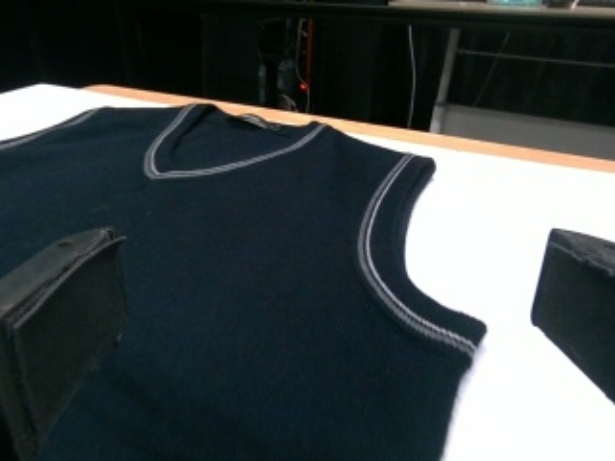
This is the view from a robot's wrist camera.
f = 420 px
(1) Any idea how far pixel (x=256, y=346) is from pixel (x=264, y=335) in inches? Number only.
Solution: 0.3
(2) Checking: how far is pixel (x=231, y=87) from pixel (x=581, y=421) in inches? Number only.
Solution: 62.3
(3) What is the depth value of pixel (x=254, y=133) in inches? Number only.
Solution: 16.7
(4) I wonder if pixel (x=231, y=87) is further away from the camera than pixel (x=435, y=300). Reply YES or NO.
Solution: YES
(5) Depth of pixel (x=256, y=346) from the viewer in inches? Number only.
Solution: 7.2
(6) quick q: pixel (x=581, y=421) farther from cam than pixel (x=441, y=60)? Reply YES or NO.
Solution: NO
